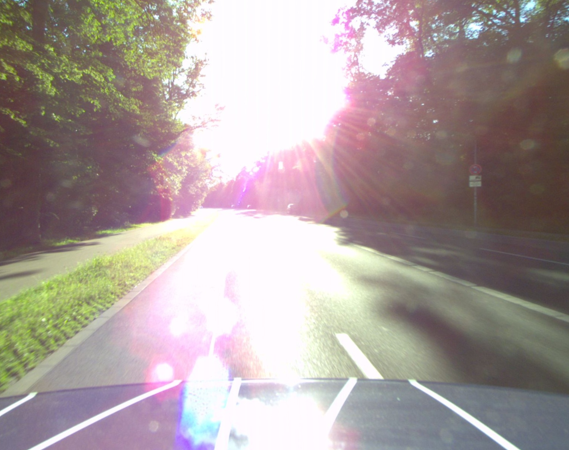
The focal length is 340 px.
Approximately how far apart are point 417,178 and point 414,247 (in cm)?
2057

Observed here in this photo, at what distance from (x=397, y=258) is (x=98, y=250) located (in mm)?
10573

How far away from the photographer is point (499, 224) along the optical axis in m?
21.6

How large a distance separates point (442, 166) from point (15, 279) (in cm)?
3097

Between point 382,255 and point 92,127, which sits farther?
point 92,127

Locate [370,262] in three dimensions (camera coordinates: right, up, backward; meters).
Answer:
(2.22, -1.00, -9.70)

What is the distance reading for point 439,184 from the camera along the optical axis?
30804 mm

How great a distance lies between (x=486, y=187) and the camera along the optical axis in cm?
2583

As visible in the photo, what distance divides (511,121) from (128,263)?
19.8m

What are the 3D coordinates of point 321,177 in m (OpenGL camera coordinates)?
(6.52, 9.10, -66.00)

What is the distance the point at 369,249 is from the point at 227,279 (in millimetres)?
6004

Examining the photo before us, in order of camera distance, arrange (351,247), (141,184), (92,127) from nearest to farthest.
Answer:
(351,247)
(92,127)
(141,184)

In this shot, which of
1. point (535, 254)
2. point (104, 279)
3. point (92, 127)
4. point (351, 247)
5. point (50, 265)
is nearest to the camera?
point (104, 279)

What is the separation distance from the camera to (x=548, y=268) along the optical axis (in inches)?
341

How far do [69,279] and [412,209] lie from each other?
30.9 m

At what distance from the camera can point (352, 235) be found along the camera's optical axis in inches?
671

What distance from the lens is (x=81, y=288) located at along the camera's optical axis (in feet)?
20.8

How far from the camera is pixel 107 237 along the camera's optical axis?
17.1 m

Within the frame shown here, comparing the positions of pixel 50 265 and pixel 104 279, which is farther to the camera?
pixel 50 265

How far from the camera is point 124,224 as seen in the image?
23.8 metres

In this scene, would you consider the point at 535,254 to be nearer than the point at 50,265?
No

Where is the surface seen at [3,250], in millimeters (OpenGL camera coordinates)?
(-9914, -904, -10795)

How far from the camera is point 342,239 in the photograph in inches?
601
